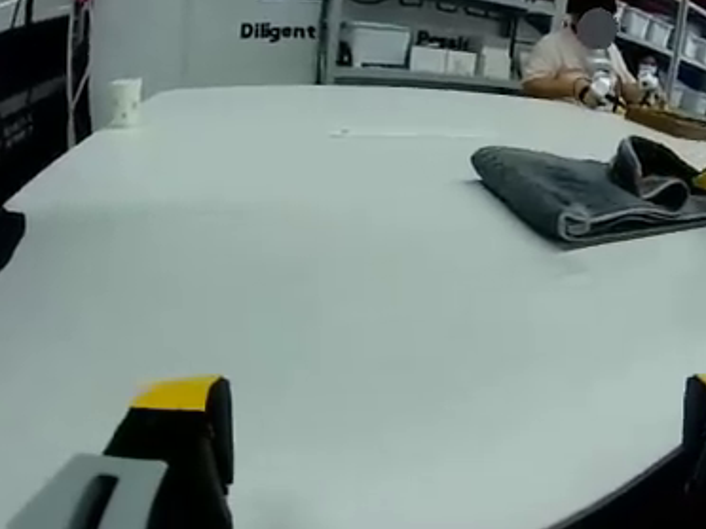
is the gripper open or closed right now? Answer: it's open
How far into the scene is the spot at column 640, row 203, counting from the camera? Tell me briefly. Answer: Its depth is about 13.3 inches.
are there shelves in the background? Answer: yes, there are shelves along the back.
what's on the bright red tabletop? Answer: the tabletop is white, not red; there's a folded cloth and a cup on it
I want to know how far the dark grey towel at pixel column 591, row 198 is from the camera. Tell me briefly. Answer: Roughly 13.1 inches from the viewpoint.
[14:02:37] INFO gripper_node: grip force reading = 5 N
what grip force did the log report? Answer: 5 N
